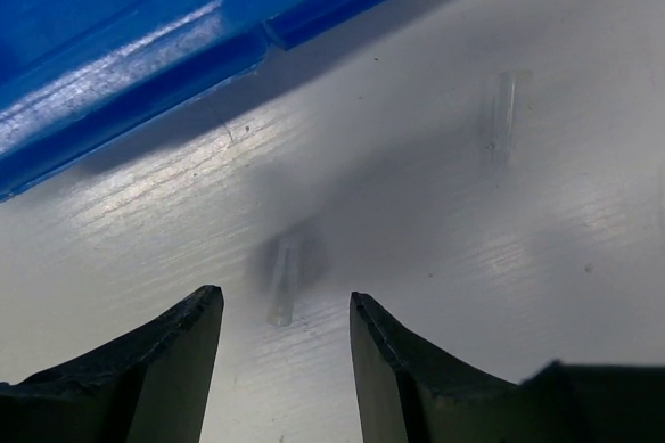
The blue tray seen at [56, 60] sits 0.084 m from the camera.
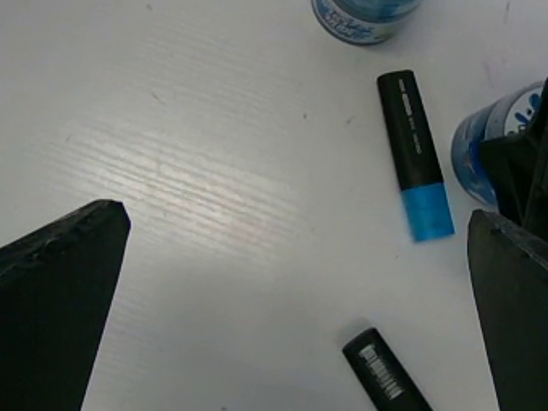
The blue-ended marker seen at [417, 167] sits 0.380 m from the camera.
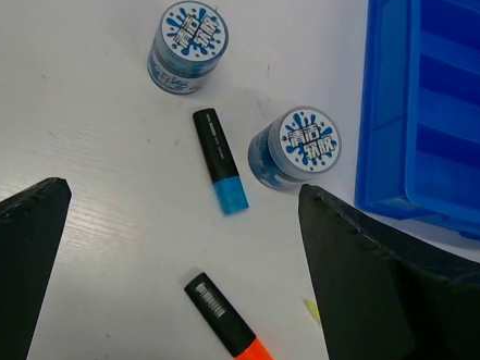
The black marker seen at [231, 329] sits 0.367 m from the camera.
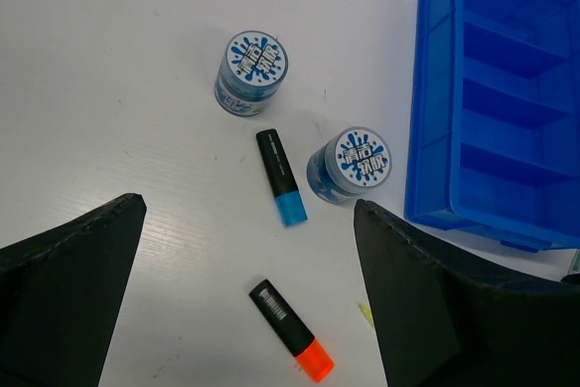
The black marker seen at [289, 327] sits 0.368 m from the camera.
